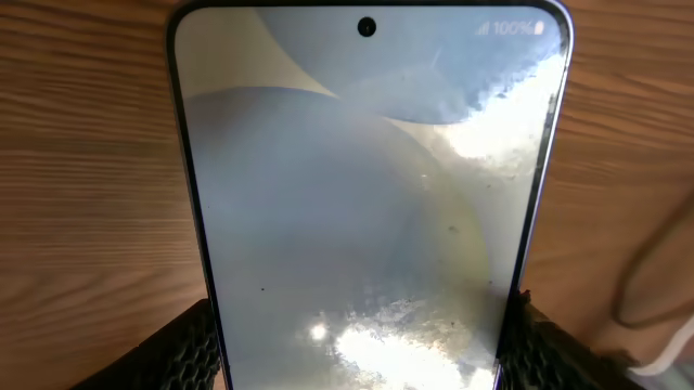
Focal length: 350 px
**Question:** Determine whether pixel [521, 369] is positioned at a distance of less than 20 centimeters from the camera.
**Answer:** yes

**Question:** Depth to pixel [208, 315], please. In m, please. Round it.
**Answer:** 0.09

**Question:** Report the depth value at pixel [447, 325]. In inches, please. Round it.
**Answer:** 4

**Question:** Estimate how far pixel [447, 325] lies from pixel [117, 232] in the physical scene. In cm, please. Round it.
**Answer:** 21

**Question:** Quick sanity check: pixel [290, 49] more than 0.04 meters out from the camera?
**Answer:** yes

